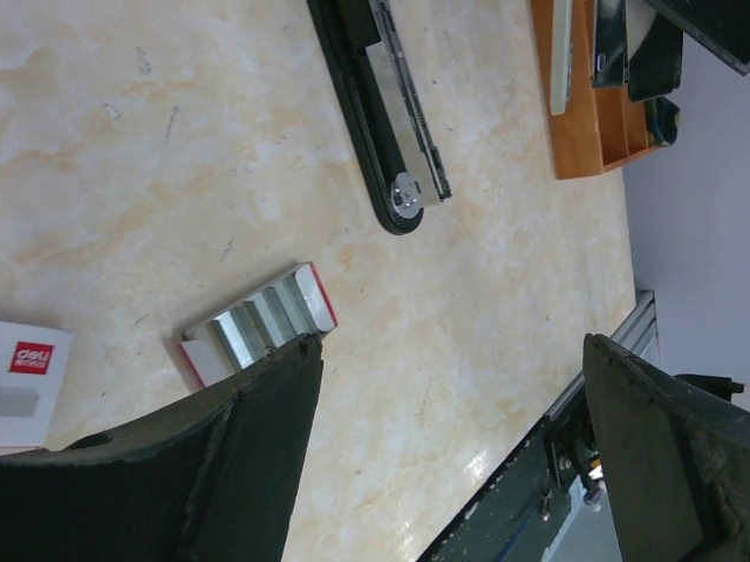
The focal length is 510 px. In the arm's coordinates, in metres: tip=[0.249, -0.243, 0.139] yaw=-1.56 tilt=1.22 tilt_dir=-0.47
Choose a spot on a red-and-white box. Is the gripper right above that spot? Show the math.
Red-and-white box: at (6, 357)
Where the gripper would land: (236, 343)
Offset right in the image ≈ -0.079 m
Offset up in the image ≈ -0.004 m
Image right, in the arm's axes = (cos(yaw), sin(yaw)) = (cos(-1.56), sin(-1.56)) = (0.011, -1.000)
Image up, in the arm's axes = (-sin(yaw), cos(yaw)) = (1.000, 0.011)
Move = offset right × image right + offset up × image up = -0.079 × (0.011, -1.000) + (-0.004) × (1.000, 0.011) = (-0.005, 0.079) m
New position = tip + move = (0.249, -0.243) + (-0.005, 0.079) = (0.244, -0.164) m
Length of the move = √((-0.005)² + 0.079²) = 0.079 m
Lined up (within 0.02 m)? 0.079 ≥ 0.02, so no
